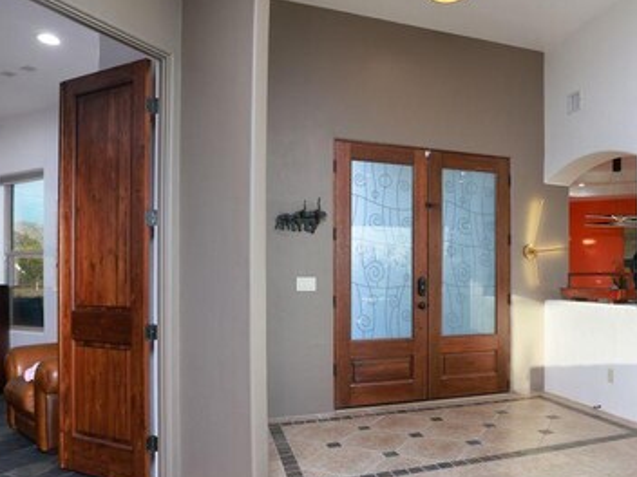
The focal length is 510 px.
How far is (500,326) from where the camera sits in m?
4.94

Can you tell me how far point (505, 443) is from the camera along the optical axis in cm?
347

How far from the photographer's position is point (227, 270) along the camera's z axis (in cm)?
300

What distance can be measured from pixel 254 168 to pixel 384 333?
2.39m

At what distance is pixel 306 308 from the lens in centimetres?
456

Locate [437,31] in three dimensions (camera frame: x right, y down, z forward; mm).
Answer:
(1206, -2041, 5057)

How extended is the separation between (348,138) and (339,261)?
113 centimetres

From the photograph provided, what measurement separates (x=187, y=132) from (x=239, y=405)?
1635 mm

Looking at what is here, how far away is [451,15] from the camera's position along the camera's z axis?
4.77m

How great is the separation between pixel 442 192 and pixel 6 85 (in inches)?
182

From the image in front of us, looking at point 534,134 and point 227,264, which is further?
point 534,134

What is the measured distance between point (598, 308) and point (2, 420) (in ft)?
17.9

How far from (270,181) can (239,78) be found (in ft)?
5.25

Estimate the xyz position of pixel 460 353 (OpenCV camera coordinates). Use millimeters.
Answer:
(1432, 1151, 4824)

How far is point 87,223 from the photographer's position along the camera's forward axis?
3447 mm

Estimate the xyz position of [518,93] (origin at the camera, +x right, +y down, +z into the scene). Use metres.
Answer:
(2.14, -1.54, 5.21)

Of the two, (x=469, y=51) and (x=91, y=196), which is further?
(x=469, y=51)

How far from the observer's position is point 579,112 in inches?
184

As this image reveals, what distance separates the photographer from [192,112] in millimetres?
3241

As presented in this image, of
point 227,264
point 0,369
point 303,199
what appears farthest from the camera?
point 0,369

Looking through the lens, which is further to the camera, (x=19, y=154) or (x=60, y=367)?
(x=19, y=154)

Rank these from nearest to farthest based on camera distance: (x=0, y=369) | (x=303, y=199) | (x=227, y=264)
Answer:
(x=227, y=264) → (x=303, y=199) → (x=0, y=369)

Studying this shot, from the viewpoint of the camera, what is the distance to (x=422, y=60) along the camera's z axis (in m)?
5.00
